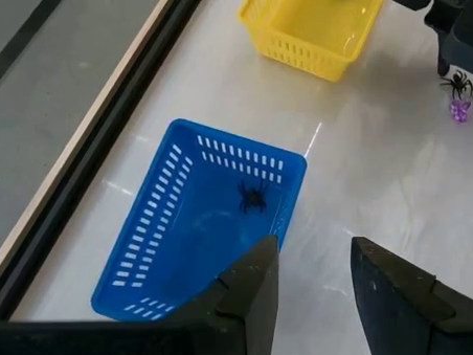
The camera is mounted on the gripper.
Splitting the photo down the middle, which half would be safe to throw away if the small purple trinket at pixel (460, 105) is needed, left or right?
1. left
2. right
Answer: 1.
With the camera's rightward direction counted as positive, is the sideways correction the gripper needs to line up with the small purple trinket at pixel (460, 105) negative or positive?
1. negative
2. positive
Answer: 2.
